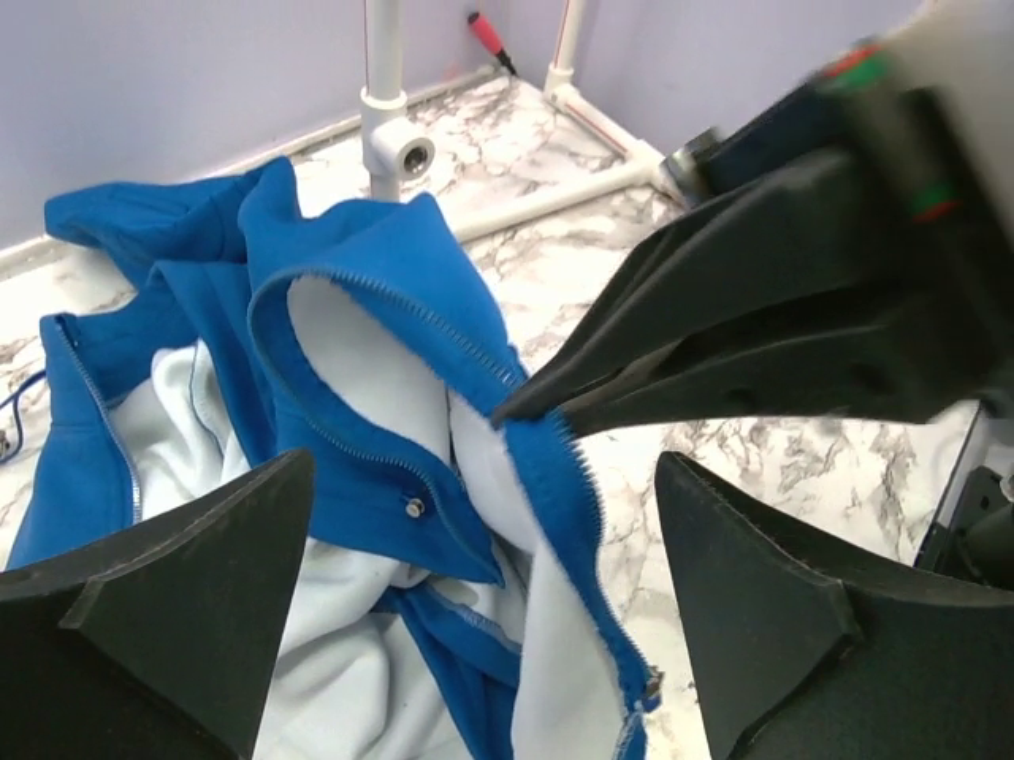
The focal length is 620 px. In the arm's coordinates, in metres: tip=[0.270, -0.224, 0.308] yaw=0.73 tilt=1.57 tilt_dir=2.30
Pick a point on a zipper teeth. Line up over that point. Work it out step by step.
Zipper teeth: at (89, 383)
Where the gripper would land: (423, 713)
Error right in the picture ≈ -0.212 m
Error up in the picture ≈ 0.149 m
Picture right, in the arm's axes = (cos(yaw), sin(yaw)) = (cos(0.73), sin(0.73)) = (0.745, 0.667)
Picture up, in the arm's axes = (-sin(yaw), cos(yaw)) = (-0.667, 0.745)
Move = error right × picture right + error up × picture up = -0.212 × (0.745, 0.667) + 0.149 × (-0.667, 0.745) = (-0.257, -0.030) m
New position = tip + move = (0.270, -0.224) + (-0.257, -0.030) = (0.013, -0.254) m
Distance to move = √((-0.257)² + (-0.030)²) = 0.259 m
Lined up to begin with (within 0.02 m)? 0.259 ≥ 0.02, so no
